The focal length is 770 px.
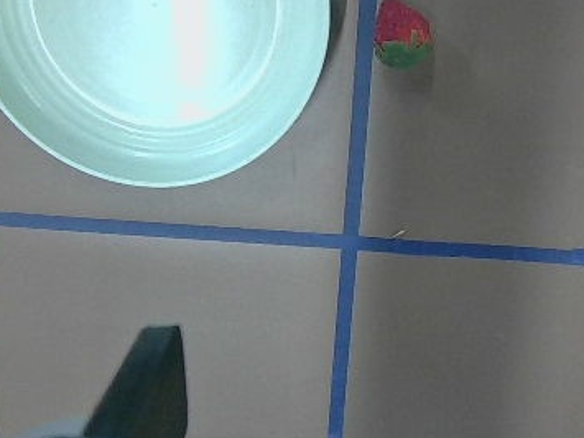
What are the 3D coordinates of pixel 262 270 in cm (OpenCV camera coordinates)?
(-1.8, 3.2, 48.8)

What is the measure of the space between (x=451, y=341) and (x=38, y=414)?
284 millimetres

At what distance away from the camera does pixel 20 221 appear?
490mm

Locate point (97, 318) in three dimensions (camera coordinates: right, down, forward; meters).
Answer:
(-0.124, 0.063, 0.515)

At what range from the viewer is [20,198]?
0.484 metres

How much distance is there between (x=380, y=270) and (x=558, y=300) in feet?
0.371

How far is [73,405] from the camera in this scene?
0.546 metres

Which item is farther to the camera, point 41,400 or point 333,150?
point 41,400

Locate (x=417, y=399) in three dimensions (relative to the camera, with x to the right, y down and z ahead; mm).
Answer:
(83, 119, 517)

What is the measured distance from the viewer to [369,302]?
0.490m

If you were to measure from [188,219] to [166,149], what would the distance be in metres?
0.053

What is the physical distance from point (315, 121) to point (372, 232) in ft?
0.259

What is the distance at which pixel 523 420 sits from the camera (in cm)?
51.6

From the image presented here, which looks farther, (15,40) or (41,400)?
(41,400)

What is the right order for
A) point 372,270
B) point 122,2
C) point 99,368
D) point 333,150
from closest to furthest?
point 122,2, point 333,150, point 372,270, point 99,368

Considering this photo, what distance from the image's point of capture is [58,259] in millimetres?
499

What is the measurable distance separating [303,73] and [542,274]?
0.195 metres

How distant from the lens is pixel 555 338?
487 millimetres

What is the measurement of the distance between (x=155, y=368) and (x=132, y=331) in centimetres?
39.7

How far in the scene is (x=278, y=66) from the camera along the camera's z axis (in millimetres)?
419

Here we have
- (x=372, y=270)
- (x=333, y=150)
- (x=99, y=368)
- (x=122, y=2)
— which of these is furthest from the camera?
(x=99, y=368)

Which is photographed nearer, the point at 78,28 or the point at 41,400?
the point at 78,28

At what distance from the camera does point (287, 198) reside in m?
0.465
